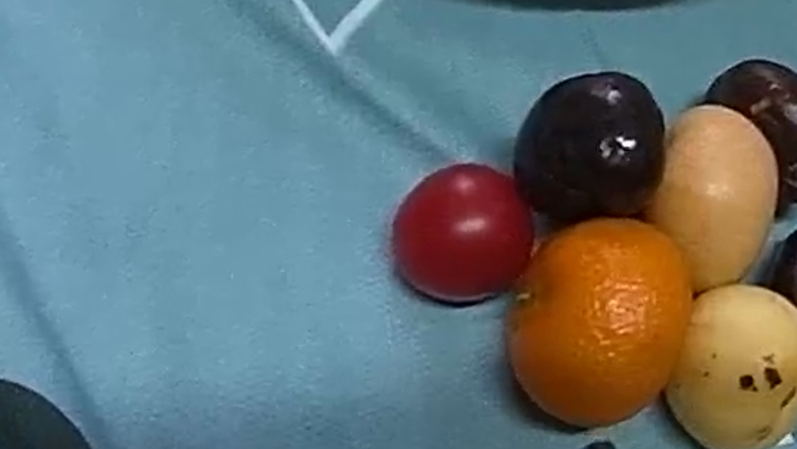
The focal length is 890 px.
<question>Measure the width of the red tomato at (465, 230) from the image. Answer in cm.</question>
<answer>3.1 cm</answer>
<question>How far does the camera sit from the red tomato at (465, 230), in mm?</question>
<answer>187 mm</answer>
